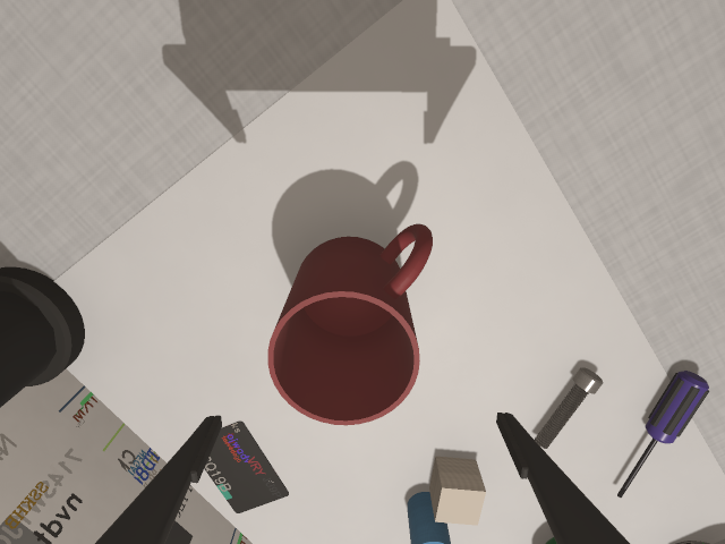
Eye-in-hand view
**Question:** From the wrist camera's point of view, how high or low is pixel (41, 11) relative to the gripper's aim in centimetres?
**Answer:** 15.8 up

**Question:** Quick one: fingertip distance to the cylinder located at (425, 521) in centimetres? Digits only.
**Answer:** 26.4

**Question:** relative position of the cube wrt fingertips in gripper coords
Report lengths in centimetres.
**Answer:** 7.6 right; 17.8 down; 14.2 forward

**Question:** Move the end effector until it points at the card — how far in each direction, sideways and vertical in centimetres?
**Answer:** 9.9 left; 18.9 down

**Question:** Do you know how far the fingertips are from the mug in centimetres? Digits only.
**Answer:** 18.5

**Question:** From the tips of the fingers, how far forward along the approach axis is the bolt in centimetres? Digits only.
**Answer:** 16.3

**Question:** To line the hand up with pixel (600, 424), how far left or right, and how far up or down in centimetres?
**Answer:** 19.9 right; 14.2 down

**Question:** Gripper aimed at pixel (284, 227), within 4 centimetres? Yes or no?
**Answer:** No.

